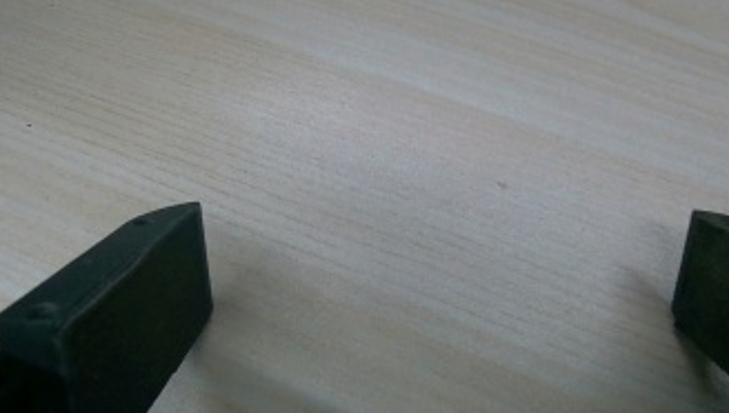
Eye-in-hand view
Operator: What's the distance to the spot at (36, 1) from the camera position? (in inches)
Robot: 5.8
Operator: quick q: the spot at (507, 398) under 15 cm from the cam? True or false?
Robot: True
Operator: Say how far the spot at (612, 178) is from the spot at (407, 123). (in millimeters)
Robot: 51
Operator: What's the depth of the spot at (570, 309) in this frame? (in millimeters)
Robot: 98
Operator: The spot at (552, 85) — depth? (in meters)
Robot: 0.124
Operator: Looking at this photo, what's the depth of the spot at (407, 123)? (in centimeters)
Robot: 12.1
